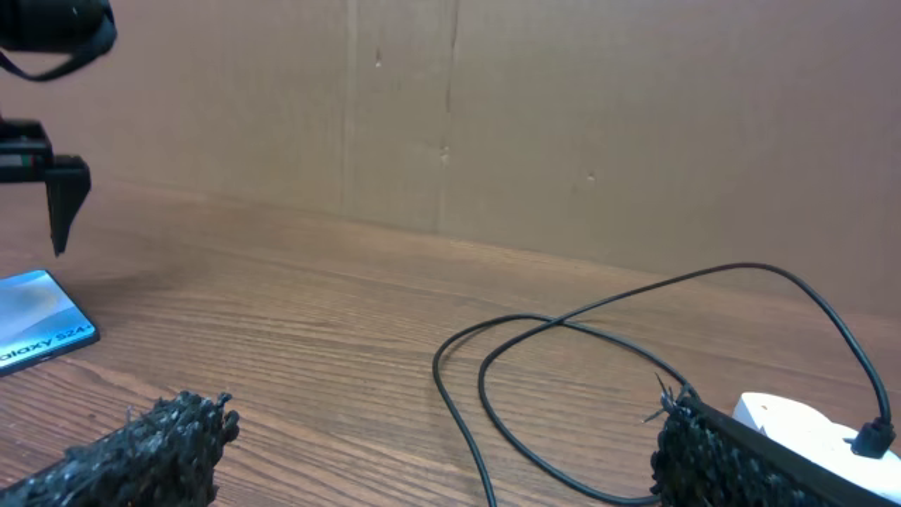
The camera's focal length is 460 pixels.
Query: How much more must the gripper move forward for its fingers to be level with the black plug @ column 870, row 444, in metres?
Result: 0.125m.
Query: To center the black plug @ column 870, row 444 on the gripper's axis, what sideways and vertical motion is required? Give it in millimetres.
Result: You'd move 247mm right and 142mm down.
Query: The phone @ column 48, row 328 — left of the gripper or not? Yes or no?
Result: Yes
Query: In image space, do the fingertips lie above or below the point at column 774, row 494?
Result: In the camera image, the fingertips are above the point at column 774, row 494.
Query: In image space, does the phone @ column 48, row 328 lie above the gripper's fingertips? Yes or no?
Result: Yes.
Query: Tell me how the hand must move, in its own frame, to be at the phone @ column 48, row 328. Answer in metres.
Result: It's 0.342m left, 0.150m down and 0.250m forward.
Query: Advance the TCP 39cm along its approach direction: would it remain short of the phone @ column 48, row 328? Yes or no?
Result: No
